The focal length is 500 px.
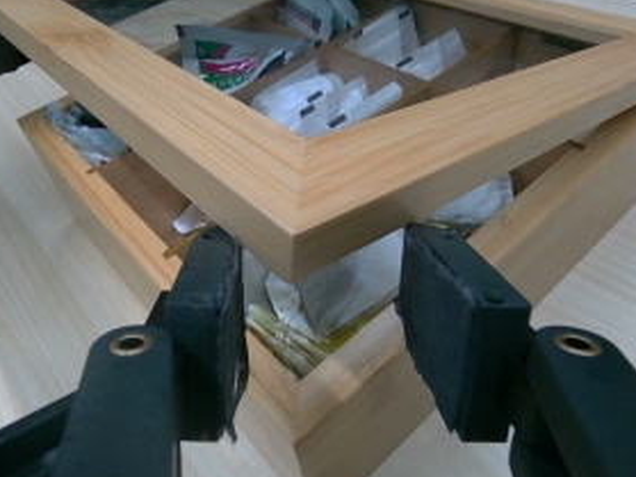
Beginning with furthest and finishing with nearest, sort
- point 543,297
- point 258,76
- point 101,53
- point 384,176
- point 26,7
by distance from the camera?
1. point 258,76
2. point 543,297
3. point 26,7
4. point 101,53
5. point 384,176

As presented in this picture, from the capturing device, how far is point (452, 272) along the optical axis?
7.8 cm

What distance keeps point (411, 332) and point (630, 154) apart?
162 mm

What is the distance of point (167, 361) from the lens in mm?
63

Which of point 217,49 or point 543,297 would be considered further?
point 217,49

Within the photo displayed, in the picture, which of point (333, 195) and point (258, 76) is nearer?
point (333, 195)

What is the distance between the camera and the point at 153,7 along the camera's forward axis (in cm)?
24.9

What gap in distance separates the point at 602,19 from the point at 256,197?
228 mm

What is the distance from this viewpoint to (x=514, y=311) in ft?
0.229

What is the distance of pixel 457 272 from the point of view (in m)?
0.077

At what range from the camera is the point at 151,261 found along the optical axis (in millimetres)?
169

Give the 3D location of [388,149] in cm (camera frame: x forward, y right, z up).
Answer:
(9.7, 1.3, 1.7)

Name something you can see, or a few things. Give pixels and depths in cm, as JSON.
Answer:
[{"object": "lid", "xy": [299, 188], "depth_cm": 8.5}]

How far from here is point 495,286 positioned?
0.244 ft

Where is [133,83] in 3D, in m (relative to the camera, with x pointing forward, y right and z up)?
(0.128, -0.050, 0.042)

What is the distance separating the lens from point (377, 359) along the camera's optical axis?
0.449ft

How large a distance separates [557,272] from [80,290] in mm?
237

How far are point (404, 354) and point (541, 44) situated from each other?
0.188 metres
